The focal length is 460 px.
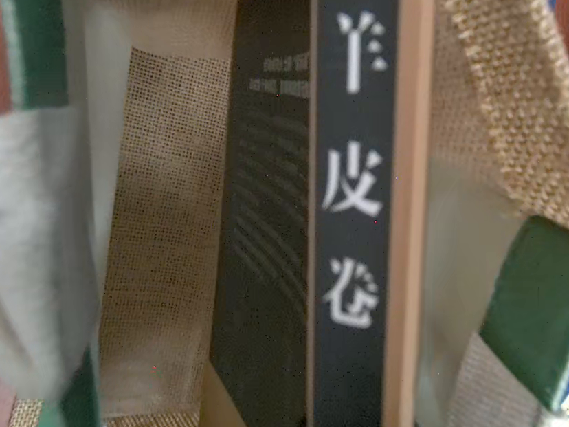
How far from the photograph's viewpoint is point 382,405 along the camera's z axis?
61 mm

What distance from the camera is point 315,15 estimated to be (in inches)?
2.06

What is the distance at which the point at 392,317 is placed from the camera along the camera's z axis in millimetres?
59

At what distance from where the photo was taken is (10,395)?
30.3 centimetres

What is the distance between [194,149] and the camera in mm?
293

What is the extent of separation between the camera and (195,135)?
291mm
